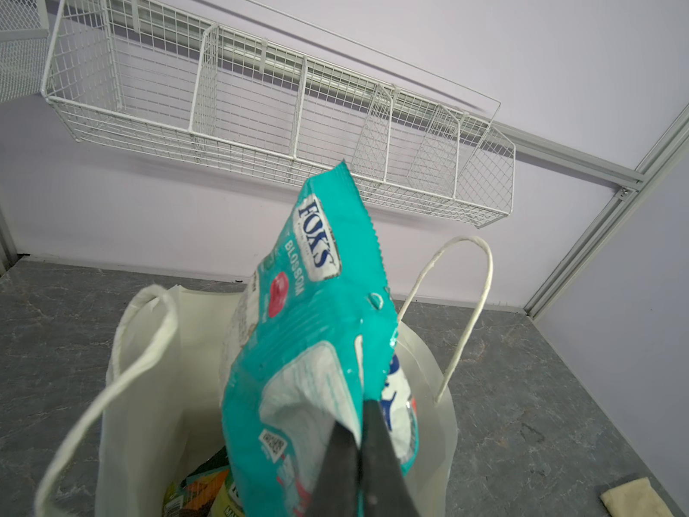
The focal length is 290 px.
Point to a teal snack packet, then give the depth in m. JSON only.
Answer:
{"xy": [315, 313], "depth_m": 0.091}

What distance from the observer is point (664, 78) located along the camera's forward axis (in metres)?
0.52

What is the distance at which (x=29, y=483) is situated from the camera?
1.009ft

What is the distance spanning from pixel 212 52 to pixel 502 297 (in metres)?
0.84

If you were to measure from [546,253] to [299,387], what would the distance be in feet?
2.82

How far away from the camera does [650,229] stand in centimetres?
62.1

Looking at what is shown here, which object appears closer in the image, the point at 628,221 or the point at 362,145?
the point at 362,145

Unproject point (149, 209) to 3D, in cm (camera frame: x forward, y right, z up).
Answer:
(51.6, -33.8, 8.0)

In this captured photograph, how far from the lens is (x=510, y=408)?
0.54 metres

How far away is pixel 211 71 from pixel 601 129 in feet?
2.34

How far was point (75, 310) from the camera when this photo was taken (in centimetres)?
45.7

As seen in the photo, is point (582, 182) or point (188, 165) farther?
point (582, 182)

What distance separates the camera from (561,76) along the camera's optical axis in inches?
19.04

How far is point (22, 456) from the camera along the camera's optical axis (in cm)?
32.1

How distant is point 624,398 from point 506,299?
0.31 metres

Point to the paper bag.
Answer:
(145, 403)

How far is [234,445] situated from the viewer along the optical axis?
105 mm

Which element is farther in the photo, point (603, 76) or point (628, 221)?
point (628, 221)

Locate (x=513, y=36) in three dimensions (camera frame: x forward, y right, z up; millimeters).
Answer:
(435, 261, 320)
